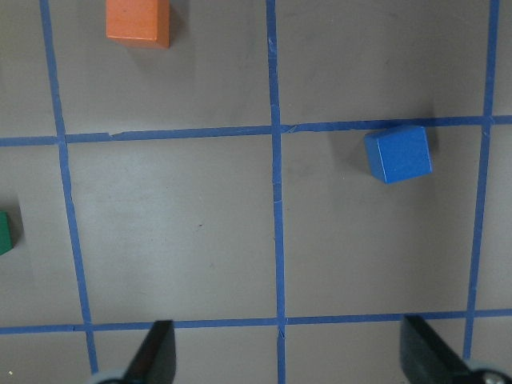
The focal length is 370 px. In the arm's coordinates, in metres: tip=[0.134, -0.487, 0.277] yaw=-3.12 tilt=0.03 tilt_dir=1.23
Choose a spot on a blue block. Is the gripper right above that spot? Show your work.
Blue block: at (397, 151)
Where the gripper would land: (270, 208)
Error right in the picture ≈ 0.126 m
Error up in the picture ≈ 0.064 m
Picture right, in the arm's axes = (cos(yaw), sin(yaw)) = (cos(-3.12), sin(-3.12)) = (-1.000, -0.022)
Picture up, in the arm's axes = (-sin(yaw), cos(yaw)) = (0.022, -1.000)
Move = error right × picture right + error up × picture up = 0.126 × (-1.000, -0.022) + 0.064 × (0.022, -1.000) = (-0.125, -0.067) m
Target = tip + move = (0.134, -0.487) + (-0.125, -0.067) = (0.009, -0.554) m
Distance to move = √((-0.125)² + (-0.067)²) = 0.142 m
Lined up (within 0.02 m)? 0.142 ≥ 0.02, so no
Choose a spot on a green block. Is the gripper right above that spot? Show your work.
Green block: at (6, 243)
Where the gripper would land: (270, 208)
Error right in the picture ≈ -0.315 m
Error up in the picture ≈ -0.033 m
Picture right, in the arm's axes = (cos(yaw), sin(yaw)) = (cos(-3.12), sin(-3.12)) = (-1.000, -0.022)
Picture up, in the arm's axes = (-sin(yaw), cos(yaw)) = (0.022, -1.000)
Move = error right × picture right + error up × picture up = -0.315 × (-1.000, -0.022) + (-0.033) × (0.022, -1.000) = (0.314, 0.040) m
Target = tip + move = (0.134, -0.487) + (0.314, 0.040) = (0.448, -0.447) m
Distance to move = √(0.314² + 0.040²) = 0.317 m
Lined up (within 0.02 m)? 0.317 ≥ 0.02, so no
